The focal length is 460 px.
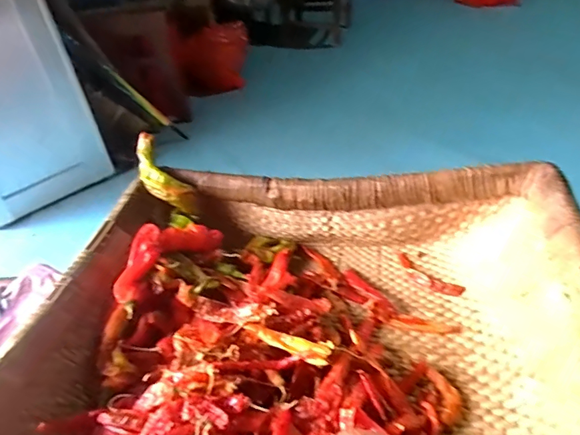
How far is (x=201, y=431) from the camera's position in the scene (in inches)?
15.87

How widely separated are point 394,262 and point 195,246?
0.900ft

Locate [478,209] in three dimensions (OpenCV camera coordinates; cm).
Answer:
(25.2, -1.1, 60.6)

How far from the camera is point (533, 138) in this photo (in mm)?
2158

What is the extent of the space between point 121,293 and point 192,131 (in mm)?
1377

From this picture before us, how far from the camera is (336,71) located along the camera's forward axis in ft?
7.613

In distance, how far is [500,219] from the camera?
0.588 metres

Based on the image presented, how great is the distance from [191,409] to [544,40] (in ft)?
8.432

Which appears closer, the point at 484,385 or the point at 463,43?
the point at 484,385

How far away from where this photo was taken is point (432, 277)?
1.942ft

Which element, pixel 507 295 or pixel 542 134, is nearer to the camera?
pixel 507 295

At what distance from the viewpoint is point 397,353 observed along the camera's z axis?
1.700 feet

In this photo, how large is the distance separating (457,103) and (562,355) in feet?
6.328

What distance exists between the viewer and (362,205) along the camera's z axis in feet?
2.019

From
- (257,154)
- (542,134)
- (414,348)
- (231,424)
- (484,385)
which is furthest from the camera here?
(542,134)

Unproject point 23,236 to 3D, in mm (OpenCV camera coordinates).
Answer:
(-875, 62, 1496)

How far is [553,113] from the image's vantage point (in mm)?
2160

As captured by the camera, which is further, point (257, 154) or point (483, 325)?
point (257, 154)

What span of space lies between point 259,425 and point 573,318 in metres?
0.311

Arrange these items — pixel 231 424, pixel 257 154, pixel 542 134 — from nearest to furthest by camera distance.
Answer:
pixel 231 424 → pixel 257 154 → pixel 542 134

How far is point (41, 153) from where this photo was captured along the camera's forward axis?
4.586 feet

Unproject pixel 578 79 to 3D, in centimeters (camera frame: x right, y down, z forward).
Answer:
(137.4, -65.7, 216.8)

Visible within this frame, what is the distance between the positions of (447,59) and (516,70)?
33.0cm
